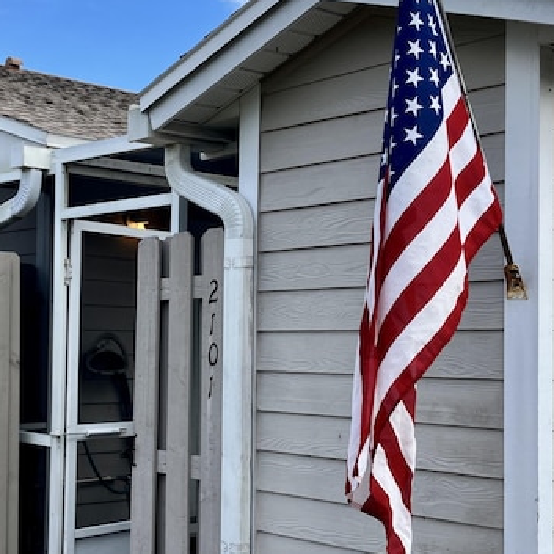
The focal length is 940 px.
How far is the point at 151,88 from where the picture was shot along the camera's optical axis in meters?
3.77

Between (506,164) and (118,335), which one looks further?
(118,335)

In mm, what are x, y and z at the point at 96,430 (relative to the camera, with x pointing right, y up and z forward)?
(-952, -811, 4890)

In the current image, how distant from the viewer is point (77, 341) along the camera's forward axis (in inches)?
189

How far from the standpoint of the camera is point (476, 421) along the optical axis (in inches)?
115

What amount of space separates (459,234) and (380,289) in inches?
9.8

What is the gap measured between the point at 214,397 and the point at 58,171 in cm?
173

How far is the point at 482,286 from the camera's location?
2.94 metres

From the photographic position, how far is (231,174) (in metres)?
5.29

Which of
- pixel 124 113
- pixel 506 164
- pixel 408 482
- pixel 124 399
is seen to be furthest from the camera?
pixel 124 113

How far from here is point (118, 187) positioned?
5.24 m

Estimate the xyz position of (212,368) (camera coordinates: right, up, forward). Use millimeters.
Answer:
(-255, -361, 3695)

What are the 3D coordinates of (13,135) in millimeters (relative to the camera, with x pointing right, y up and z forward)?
(-1364, 728, 4864)

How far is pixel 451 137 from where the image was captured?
2.49 meters

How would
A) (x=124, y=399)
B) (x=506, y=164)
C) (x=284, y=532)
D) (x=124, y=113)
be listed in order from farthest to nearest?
(x=124, y=113) → (x=124, y=399) → (x=284, y=532) → (x=506, y=164)

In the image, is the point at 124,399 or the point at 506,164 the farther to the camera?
the point at 124,399

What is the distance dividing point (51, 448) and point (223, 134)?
1895 mm

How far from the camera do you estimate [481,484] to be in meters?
2.88

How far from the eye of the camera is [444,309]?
2378mm

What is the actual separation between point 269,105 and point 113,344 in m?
2.03

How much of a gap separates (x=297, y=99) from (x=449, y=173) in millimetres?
1203

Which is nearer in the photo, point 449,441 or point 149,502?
point 449,441

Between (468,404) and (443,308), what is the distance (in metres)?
0.67
